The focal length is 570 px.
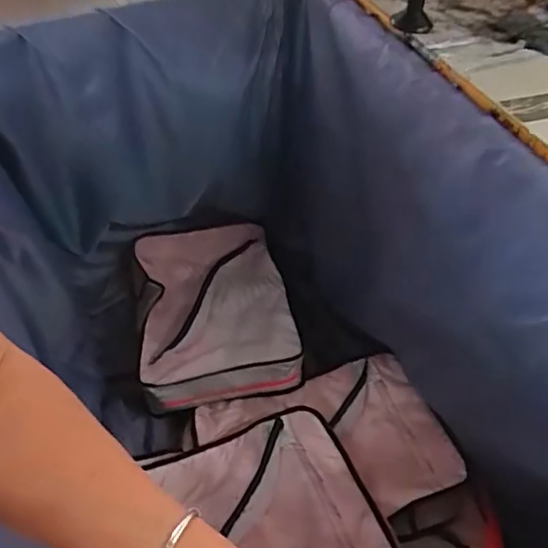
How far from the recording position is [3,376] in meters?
0.354

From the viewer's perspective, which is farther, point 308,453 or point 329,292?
point 329,292

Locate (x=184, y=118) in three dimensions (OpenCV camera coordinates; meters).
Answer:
(-0.177, -0.309, 1.128)

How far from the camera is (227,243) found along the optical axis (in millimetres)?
1397

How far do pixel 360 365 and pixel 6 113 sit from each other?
84.6cm

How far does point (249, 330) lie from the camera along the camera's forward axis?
1.221m

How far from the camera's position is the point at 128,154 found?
3.810ft

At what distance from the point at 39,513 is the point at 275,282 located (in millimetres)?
992

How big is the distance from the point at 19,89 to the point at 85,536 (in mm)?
905

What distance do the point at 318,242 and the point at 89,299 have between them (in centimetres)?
53.6

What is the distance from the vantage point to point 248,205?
1280mm

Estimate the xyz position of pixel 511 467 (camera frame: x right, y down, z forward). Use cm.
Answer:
(39.7, 32.2, 95.2)

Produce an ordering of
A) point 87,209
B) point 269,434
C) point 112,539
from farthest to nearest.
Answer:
point 87,209
point 269,434
point 112,539

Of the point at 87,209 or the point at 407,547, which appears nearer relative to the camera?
the point at 407,547

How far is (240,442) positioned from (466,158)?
2.119ft

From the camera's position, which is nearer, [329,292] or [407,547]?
[407,547]

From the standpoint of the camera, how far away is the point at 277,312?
4.059 feet

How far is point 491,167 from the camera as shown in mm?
826

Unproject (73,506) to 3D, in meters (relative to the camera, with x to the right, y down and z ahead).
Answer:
(-0.115, 0.134, 0.328)

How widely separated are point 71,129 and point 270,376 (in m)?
0.621

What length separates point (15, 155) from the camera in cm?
103.1

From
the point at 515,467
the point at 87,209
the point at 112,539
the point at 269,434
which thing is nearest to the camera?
the point at 112,539

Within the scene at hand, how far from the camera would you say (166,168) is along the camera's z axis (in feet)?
3.910
